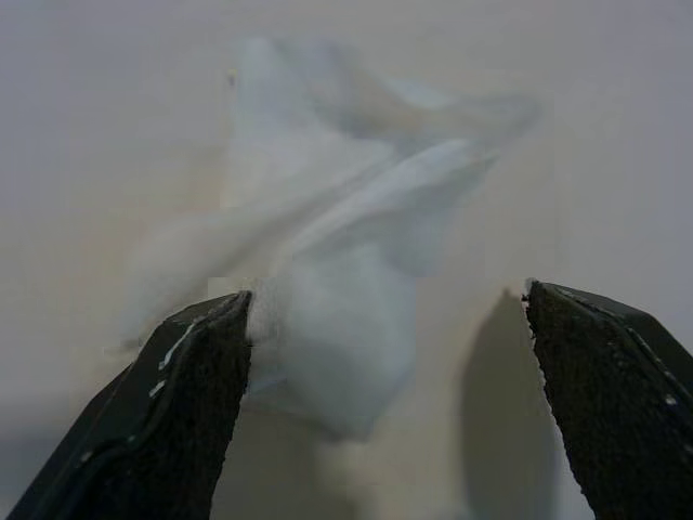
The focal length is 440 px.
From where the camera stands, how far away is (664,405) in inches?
2.38

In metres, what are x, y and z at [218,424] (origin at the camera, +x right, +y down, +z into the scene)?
(-0.025, 0.032, 0.087)

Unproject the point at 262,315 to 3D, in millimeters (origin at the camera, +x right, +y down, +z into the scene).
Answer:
(-18, 12, 94)

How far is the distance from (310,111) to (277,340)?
58 mm

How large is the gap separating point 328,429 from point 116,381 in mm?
42

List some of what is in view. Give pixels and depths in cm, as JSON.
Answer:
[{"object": "crumpled white tissue", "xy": [336, 271], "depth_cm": 9.8}]

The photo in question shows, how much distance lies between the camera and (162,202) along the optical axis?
0.10 metres

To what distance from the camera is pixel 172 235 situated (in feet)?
0.33

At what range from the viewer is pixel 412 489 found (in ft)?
0.35

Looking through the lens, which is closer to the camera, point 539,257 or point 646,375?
point 646,375

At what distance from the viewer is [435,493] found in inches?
4.41

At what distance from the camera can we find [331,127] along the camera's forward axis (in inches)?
4.54

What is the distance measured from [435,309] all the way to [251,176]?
0.177 feet

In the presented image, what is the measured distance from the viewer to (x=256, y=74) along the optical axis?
113 millimetres

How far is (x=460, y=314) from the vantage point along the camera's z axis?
0.10 m

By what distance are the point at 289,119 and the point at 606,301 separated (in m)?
0.08
